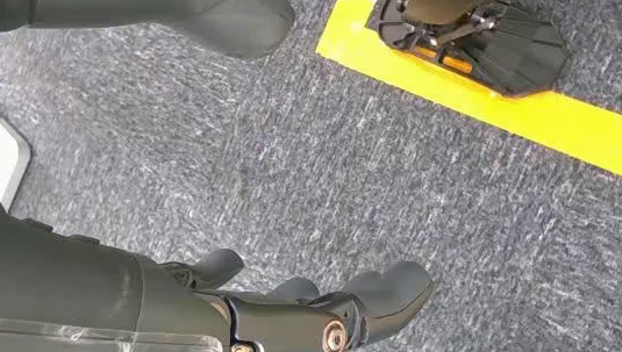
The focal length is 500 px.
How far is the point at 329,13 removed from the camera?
796 mm

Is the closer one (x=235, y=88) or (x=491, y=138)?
(x=491, y=138)

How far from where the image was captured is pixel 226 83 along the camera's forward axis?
899 mm

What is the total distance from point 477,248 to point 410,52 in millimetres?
281

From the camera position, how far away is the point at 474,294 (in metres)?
0.66

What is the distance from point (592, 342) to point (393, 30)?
46.6 cm

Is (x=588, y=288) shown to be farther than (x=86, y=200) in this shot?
No

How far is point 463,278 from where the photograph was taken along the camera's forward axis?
2.190 ft

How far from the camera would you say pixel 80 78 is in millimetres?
1122

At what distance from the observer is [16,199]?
4.034 feet

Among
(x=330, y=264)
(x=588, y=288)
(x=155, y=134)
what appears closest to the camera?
(x=588, y=288)

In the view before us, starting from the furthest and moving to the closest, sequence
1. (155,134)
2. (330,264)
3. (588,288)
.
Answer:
1. (155,134)
2. (330,264)
3. (588,288)

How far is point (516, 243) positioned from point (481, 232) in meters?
0.04

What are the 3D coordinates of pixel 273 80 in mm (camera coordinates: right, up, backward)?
(-64, 162, -844)

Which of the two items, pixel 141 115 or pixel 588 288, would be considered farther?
pixel 141 115

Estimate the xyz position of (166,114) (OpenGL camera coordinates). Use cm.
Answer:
(-28.4, 12.2, -97.1)

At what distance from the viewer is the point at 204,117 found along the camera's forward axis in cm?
92.2

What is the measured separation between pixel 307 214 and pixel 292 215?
28 millimetres

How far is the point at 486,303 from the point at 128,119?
76.8cm

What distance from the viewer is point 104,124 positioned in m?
1.07

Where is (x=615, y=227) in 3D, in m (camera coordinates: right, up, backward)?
(0.347, -0.058, -0.583)

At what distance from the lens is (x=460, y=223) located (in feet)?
2.21

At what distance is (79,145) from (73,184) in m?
0.09
